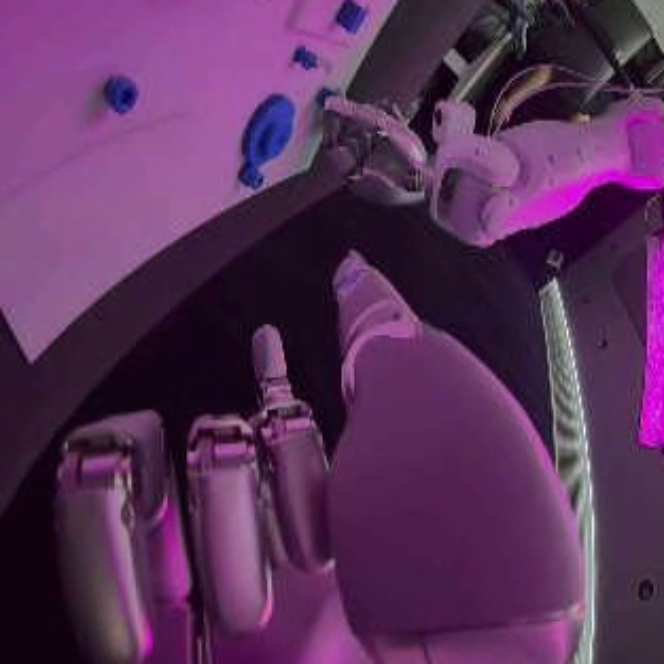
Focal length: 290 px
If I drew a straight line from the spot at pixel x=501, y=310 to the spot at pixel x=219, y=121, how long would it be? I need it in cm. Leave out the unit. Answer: 187.9
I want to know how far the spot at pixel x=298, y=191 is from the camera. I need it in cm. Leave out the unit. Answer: 46.5
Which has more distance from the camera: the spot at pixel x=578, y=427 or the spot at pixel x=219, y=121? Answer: spot at pixel x=578, y=427
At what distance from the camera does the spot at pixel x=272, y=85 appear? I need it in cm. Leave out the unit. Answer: 21.8
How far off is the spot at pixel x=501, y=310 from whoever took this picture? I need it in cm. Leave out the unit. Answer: 165.8
